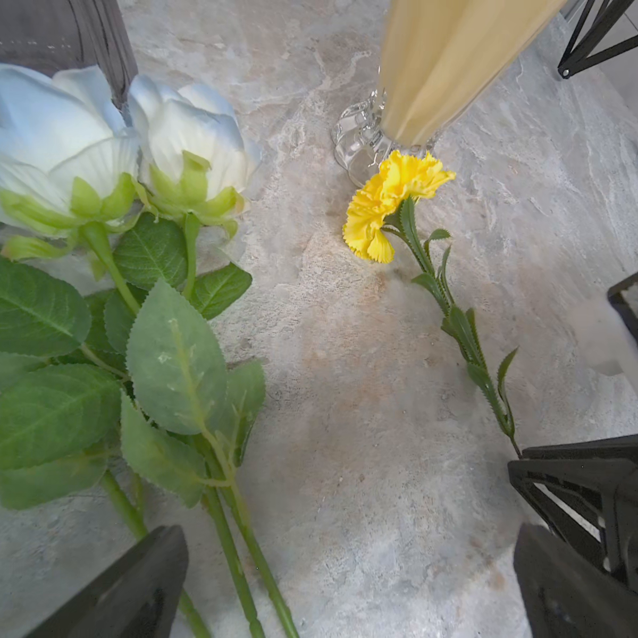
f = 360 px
[request] Need the vertical delta between the gripper's pointing axis and the bloom at (406,176) in gripper coordinates.
(A) 7 centimeters down
(B) 7 centimeters up
[reply] (B)
[request] Horizontally speaking, is the bloom at (406,176) right of the tool tip?
(A) No
(B) Yes
[reply] (B)
[request] What is the forward (approach-axis) distance from the jaw tips to the bloom at (406,176)?
(A) 8 centimeters
(B) 17 centimeters
(C) 35 centimeters
[reply] (B)
